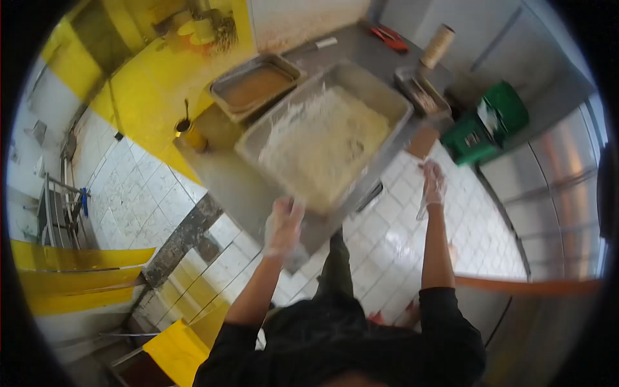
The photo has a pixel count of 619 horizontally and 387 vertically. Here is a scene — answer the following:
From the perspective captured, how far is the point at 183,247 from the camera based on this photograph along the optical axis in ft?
3.939

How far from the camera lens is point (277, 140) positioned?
2.044 feet

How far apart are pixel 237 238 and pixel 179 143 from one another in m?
0.858

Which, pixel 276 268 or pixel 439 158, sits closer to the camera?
pixel 276 268

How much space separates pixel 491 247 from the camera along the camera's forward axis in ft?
4.430

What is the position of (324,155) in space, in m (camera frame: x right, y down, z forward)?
(0.043, -0.128, 0.655)

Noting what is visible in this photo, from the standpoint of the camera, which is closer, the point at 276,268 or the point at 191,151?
the point at 276,268

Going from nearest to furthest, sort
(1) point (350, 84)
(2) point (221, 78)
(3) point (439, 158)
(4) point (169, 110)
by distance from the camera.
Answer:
(4) point (169, 110) → (2) point (221, 78) → (1) point (350, 84) → (3) point (439, 158)

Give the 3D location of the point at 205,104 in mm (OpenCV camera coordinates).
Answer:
(-390, -329, 601)

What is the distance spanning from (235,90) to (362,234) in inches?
46.14

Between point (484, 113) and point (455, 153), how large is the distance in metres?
0.571

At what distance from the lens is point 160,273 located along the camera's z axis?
1.084m

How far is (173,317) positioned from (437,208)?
5.598 feet

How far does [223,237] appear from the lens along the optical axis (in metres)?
1.263

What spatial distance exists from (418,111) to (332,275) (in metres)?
0.760

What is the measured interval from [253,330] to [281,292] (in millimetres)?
975

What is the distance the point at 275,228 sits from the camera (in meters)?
0.411

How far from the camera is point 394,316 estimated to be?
119.1 centimetres

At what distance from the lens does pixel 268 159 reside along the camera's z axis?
620mm

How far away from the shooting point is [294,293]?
4.011ft

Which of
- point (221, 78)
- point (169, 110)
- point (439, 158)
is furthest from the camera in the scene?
point (439, 158)

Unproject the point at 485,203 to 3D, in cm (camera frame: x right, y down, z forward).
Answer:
(176.2, 9.7, 142.1)
